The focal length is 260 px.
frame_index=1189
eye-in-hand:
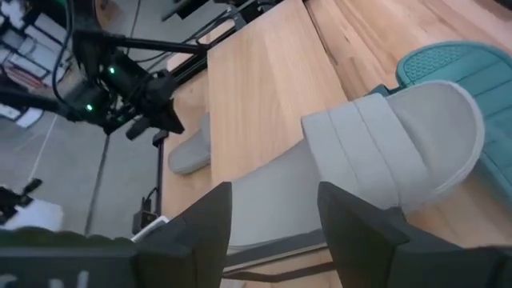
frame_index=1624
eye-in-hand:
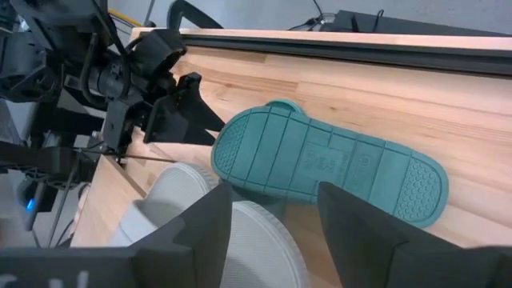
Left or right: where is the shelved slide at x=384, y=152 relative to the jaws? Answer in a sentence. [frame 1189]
I'm going with right.
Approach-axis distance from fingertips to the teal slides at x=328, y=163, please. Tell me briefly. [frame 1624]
Estimated 15.3 centimetres.
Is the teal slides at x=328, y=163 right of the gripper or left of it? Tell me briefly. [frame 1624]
right
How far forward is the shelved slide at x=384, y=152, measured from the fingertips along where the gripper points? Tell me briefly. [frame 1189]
7.7 centimetres from the fingertips.
